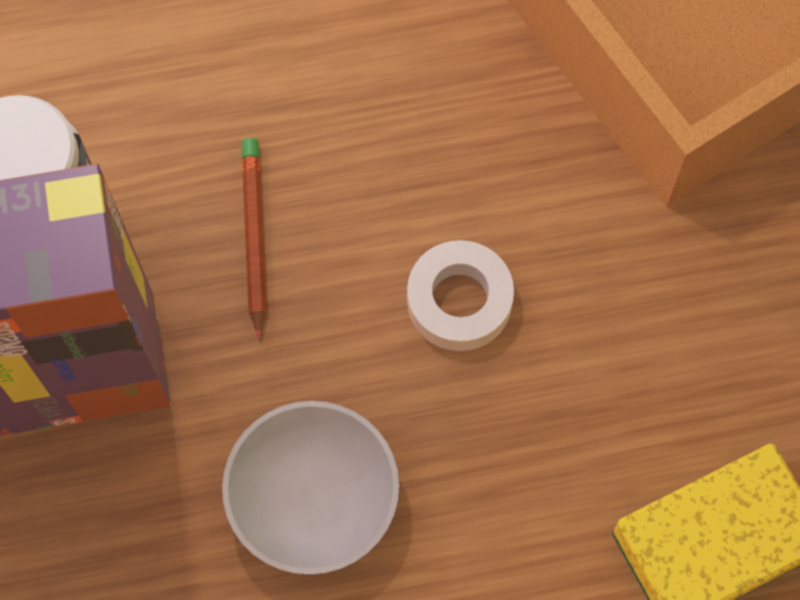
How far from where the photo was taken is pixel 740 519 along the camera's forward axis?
3.004 feet

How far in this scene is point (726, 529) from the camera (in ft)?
2.998

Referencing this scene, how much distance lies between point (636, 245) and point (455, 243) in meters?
0.106

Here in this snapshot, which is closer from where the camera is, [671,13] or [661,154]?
[661,154]

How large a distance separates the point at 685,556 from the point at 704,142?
0.726 ft

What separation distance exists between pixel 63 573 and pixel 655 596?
31.7 centimetres

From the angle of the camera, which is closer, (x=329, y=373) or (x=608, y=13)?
(x=329, y=373)

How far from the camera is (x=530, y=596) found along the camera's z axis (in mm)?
934

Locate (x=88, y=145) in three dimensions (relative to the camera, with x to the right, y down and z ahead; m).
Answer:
(-0.183, -0.091, 1.020)

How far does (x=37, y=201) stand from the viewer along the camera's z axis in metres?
0.796

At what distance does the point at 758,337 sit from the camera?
98.0cm

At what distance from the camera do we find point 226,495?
0.923 metres

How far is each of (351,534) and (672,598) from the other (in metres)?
0.173

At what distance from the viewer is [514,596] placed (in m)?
0.934

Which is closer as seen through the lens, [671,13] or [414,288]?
[414,288]

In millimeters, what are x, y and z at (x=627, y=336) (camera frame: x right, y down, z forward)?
(128, 21, 981)

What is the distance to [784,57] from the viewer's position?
1.034 m
